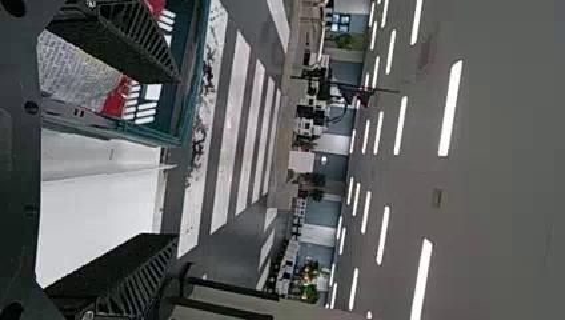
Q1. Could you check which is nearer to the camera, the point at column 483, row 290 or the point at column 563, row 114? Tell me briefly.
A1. I'd say the point at column 563, row 114.

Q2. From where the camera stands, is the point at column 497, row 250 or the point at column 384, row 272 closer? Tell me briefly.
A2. That's the point at column 497, row 250.

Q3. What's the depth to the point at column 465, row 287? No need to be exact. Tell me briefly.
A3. It's roughly 2.8m from the lens.

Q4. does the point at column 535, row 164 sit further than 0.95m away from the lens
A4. Yes

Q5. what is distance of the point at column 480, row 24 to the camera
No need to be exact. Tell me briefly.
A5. Looks like 3.4m.

